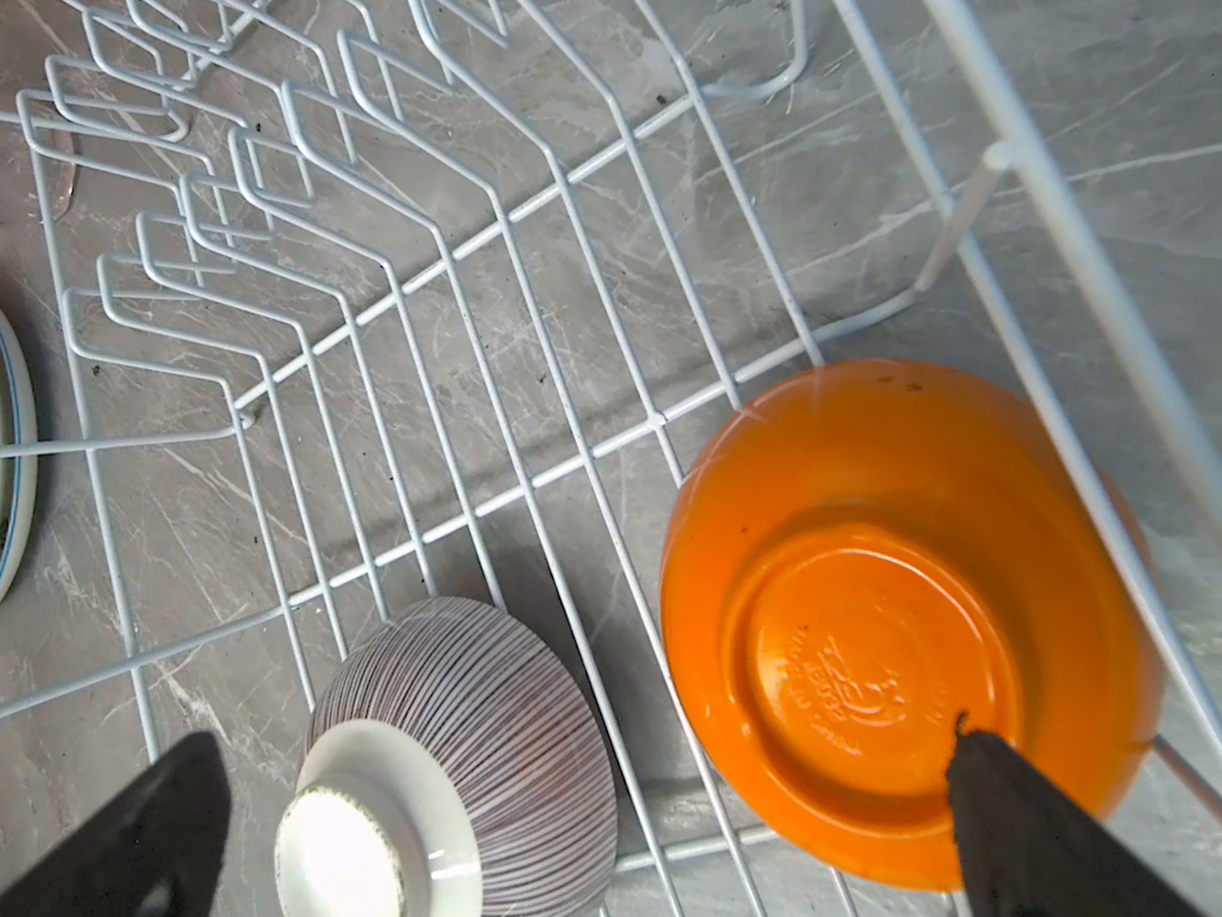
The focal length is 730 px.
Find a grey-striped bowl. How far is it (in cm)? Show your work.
Pixel: (472, 786)
Opposite edges: (302, 761), (615, 856)
Size in the image = √((615 − 302)² + (856 − 761)²) = 327 px
True size ≈ 9.7 cm
Distance from the camera = focal length × true size ÷ size in the image = 730 × 9.7 ÷ 327 = 21.7 cm
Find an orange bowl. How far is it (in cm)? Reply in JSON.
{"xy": [897, 624], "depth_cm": 13.7}
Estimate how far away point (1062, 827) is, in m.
0.073
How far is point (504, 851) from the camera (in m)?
0.198
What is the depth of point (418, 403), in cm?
29.6
